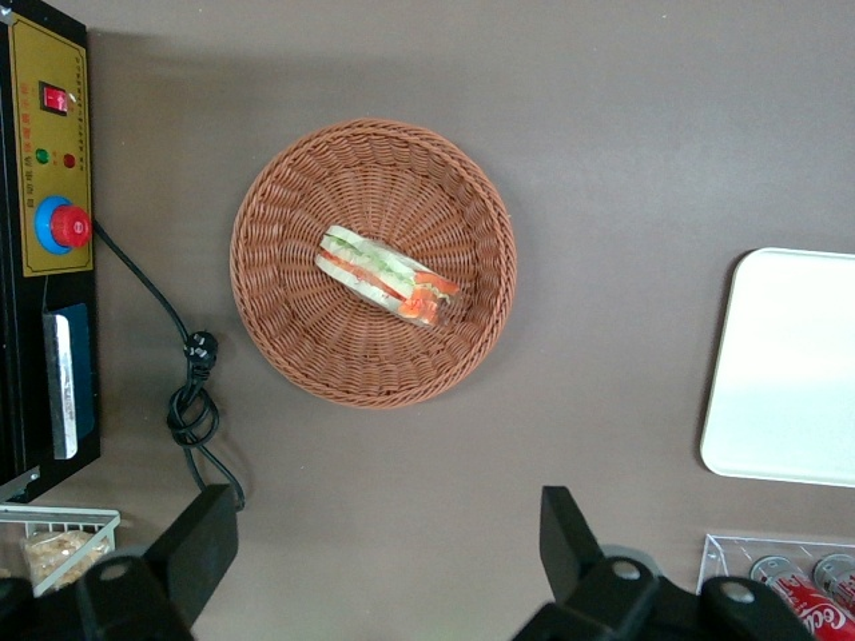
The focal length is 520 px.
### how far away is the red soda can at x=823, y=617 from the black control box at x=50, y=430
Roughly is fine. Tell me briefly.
84 centimeters

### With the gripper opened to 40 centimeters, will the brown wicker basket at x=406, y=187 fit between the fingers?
Yes

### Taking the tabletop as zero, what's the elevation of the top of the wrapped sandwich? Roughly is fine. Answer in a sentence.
It reaches 13 centimeters.

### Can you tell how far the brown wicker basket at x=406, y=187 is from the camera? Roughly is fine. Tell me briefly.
Looks like 55 centimeters.

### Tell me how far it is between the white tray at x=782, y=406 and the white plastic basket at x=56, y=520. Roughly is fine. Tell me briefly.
Looks like 88 centimeters.

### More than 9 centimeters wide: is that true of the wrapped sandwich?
No

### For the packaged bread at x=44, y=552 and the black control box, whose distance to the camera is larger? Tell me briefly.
Farther: the packaged bread

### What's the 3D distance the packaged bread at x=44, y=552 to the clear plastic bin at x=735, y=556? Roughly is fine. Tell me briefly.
Somewhere around 84 centimeters.

